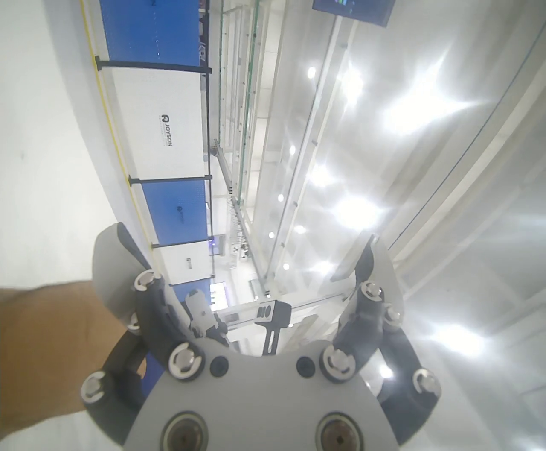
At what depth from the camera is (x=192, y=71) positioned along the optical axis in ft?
7.407

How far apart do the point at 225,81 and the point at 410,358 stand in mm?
6041

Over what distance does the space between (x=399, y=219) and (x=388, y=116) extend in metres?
2.009

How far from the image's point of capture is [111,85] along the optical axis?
7.086 feet

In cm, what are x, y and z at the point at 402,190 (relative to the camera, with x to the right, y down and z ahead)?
(270.5, -68.5, 395.3)

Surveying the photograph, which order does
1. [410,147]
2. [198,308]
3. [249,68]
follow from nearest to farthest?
[198,308], [410,147], [249,68]

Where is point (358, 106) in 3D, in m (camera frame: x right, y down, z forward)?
(1.806, -2.310, 3.869)

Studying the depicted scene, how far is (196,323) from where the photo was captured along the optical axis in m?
0.238

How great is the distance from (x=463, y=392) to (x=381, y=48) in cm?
637.0

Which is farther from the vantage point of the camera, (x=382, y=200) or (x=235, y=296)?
(x=235, y=296)

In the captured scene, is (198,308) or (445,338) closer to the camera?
(198,308)

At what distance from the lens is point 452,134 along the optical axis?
3058mm

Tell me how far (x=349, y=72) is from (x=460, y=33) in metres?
1.737

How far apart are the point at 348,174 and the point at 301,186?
3.981 ft

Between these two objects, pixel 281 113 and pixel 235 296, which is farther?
pixel 235 296

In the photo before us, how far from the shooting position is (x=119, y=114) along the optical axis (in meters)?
2.369

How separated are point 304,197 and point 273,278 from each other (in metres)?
3.020

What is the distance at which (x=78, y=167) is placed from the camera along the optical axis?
0.351 m

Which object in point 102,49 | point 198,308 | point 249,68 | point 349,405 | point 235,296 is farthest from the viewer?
point 235,296

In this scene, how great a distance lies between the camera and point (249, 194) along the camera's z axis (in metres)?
6.862

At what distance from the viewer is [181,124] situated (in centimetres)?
261.9

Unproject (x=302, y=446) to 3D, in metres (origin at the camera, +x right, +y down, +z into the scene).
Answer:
(0.009, 0.052, 0.044)

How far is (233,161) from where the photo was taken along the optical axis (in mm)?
5952
